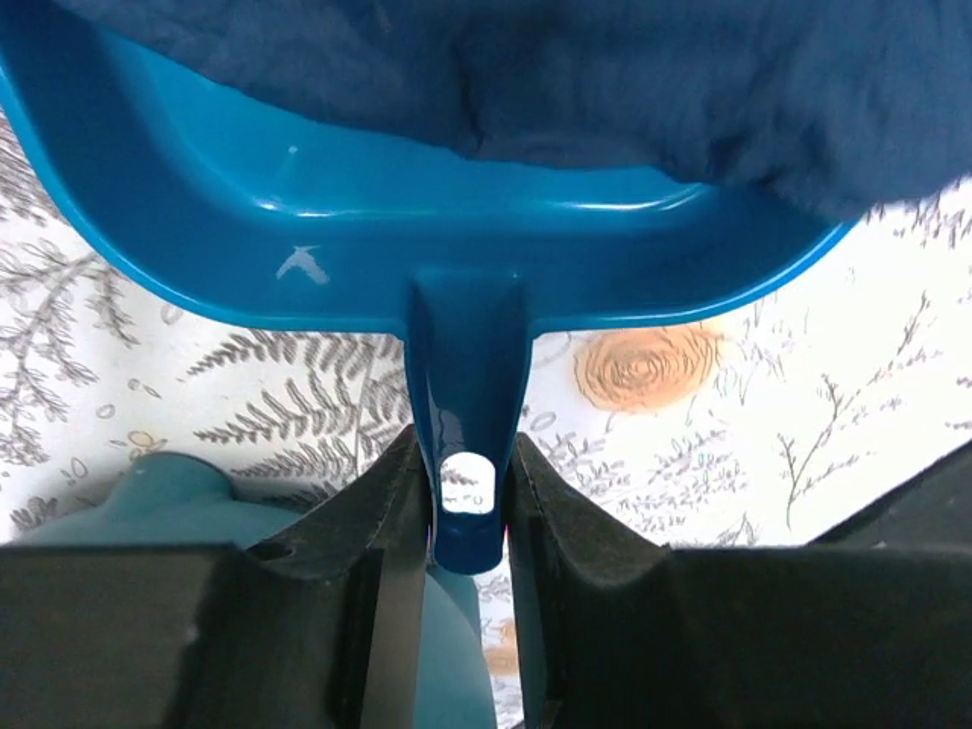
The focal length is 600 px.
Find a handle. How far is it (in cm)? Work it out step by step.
Pixel: (467, 348)
Endpoints: (415, 422), (517, 422)
Apparent size = 517 − 415 = 102 px
Actual size ≈ 1.9 cm
Depth = focal length × actual size ÷ apparent size = 600 × 1.9 ÷ 102 = 11.2 cm
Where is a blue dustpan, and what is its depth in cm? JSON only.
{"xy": [258, 216], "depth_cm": 10.7}
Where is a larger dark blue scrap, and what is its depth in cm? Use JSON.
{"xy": [831, 105], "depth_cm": 8.0}
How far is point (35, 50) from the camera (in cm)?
7.5
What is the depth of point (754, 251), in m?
0.092
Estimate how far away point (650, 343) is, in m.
0.162
